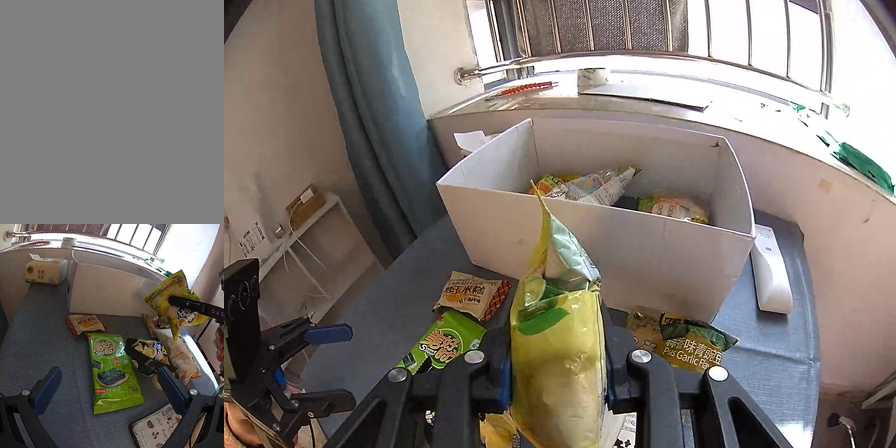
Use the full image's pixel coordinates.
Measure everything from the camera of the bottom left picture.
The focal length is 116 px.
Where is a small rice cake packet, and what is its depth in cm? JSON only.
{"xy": [85, 324], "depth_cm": 22.1}
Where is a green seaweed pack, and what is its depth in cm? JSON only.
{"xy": [114, 372], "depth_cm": 17.2}
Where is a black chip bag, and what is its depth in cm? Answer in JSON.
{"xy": [142, 354], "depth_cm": 16.0}
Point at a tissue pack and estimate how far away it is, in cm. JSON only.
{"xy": [44, 273], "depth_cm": 28.6}
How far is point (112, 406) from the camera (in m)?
0.138
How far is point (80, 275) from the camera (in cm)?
19.8
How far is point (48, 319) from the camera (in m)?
0.223
